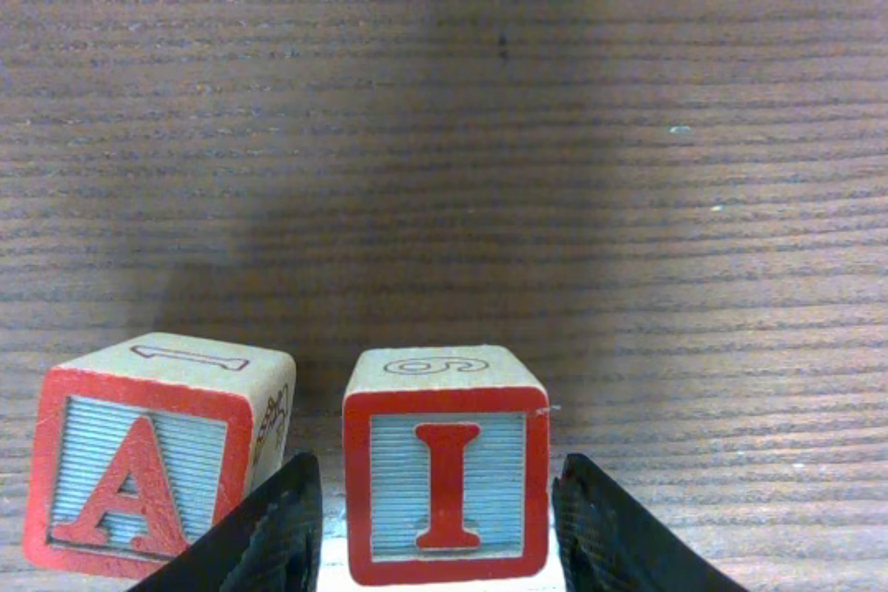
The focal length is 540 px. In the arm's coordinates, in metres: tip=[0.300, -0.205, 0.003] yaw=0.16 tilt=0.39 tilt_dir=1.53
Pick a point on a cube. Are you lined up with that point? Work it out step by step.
Cube: pixel (443, 403)
Going straight down, the gripper lands at: (429, 485)
Error right in the image ≈ 0.001 m
Error up in the image ≈ 0.019 m
Image right, in the arm's axes = (cos(yaw), sin(yaw)) = (cos(0.16), sin(0.16)) = (0.987, 0.159)
Image up, in the arm's axes = (-sin(yaw), cos(yaw)) = (-0.159, 0.987)
Move = error right × image right + error up × image up = 0.001 × (0.987, 0.159) + 0.019 × (-0.159, 0.987) = (-0.002, 0.019) m
New position = tip + move = (0.300, -0.205) + (-0.002, 0.019) = (0.298, -0.186) m
Length of the move = √((-0.002)² + 0.019²) = 0.019 m
Lined up (within 0.02 m)? 0.019 < 0.02, so yes
